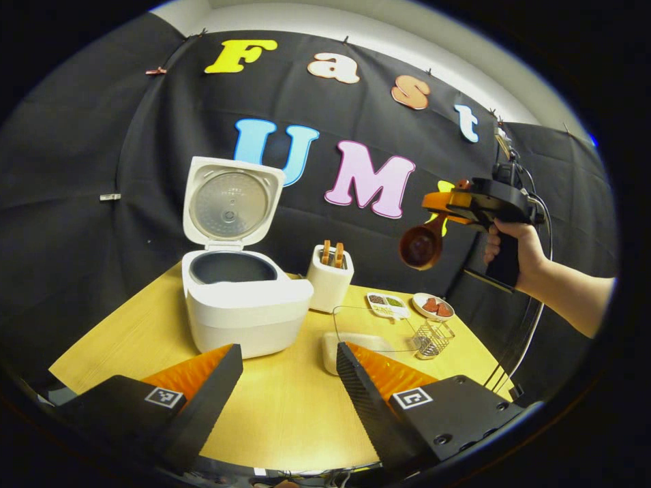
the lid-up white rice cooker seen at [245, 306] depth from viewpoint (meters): 0.30
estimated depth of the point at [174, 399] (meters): 0.05
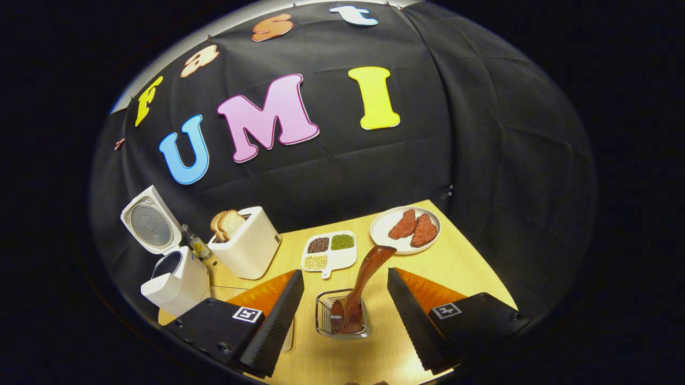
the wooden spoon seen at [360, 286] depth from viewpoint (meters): 0.20
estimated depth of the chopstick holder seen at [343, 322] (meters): 0.19
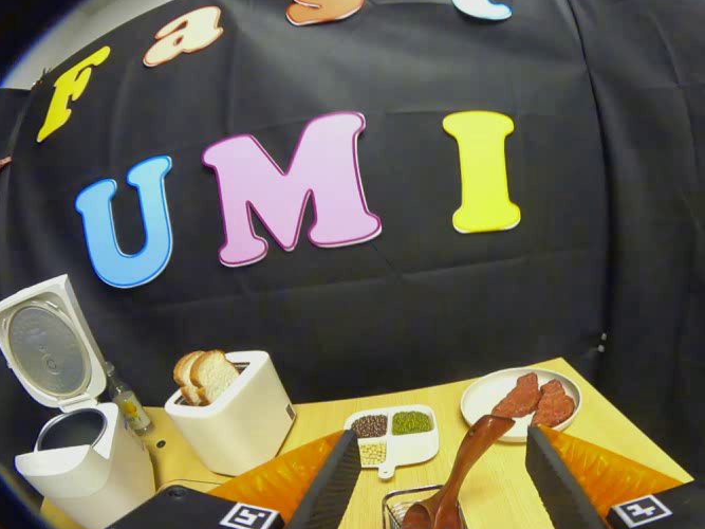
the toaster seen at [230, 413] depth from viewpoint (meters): 0.43
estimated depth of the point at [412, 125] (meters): 0.69
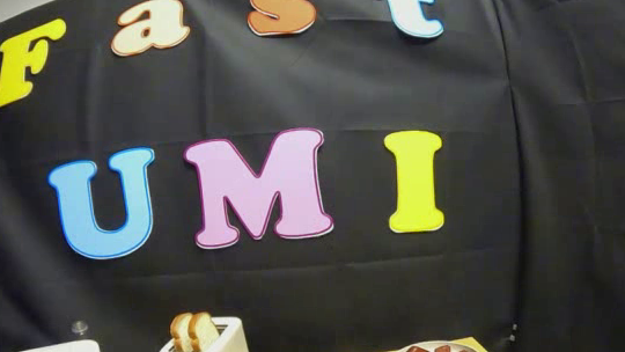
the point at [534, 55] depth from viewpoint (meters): 1.03
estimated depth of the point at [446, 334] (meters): 0.96
